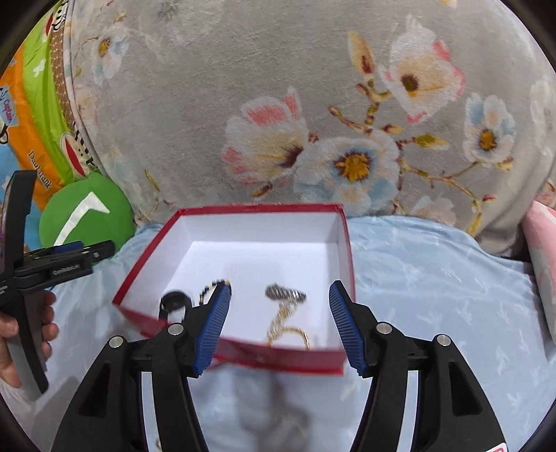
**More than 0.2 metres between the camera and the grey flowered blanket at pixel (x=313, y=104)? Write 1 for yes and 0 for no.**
1

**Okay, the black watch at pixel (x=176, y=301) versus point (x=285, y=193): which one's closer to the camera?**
black watch at pixel (x=176, y=301)

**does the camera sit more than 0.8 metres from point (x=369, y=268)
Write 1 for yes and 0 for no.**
0

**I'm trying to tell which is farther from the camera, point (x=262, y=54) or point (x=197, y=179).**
point (x=197, y=179)

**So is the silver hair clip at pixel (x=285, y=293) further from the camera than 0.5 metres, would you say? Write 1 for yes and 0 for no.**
0

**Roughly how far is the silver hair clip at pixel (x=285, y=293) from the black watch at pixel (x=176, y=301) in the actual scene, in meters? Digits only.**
0.179

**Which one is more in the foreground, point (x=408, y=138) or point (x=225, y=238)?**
point (x=408, y=138)

